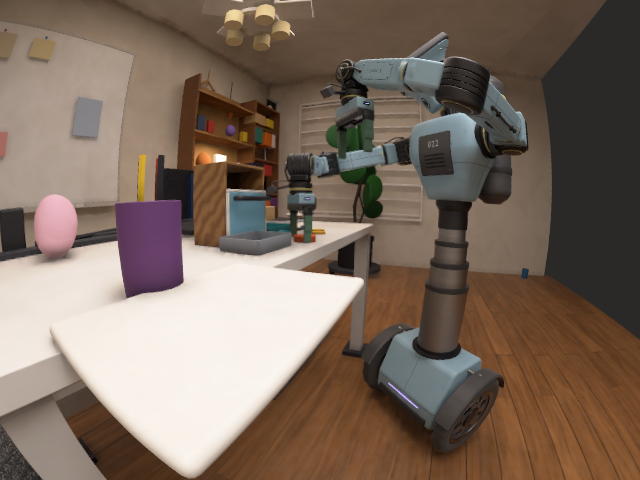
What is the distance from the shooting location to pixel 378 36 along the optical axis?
252.1 centimetres

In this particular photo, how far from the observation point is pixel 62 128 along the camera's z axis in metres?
1.265

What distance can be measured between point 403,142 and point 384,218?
110.64 inches

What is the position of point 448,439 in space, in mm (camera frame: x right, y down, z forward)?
(433, 673, 645)

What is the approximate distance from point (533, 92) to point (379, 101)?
8.077ft

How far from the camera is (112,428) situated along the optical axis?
67.2 centimetres

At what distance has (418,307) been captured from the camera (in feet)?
7.236

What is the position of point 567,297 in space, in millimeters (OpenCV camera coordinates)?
(2810, 653, 2037)

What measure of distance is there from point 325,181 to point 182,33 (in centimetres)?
295.3

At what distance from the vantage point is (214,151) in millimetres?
3046

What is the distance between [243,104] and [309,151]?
4.170 ft

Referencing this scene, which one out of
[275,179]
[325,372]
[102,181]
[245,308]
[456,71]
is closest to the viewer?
[245,308]

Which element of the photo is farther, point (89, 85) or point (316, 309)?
point (89, 85)

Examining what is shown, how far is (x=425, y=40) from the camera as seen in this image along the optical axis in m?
2.448

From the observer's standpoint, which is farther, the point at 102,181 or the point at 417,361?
the point at 102,181

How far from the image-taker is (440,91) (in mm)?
388

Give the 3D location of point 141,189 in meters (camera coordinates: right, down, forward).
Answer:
(-0.219, -0.062, 0.271)

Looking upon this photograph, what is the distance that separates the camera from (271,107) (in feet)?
13.049

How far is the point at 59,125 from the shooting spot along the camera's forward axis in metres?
1.231

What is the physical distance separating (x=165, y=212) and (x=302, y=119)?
13.501 feet

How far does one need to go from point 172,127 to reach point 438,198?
111.98 inches

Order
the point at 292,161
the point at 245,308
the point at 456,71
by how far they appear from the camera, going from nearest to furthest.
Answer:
1. the point at 245,308
2. the point at 456,71
3. the point at 292,161

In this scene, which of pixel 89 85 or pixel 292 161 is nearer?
pixel 292 161
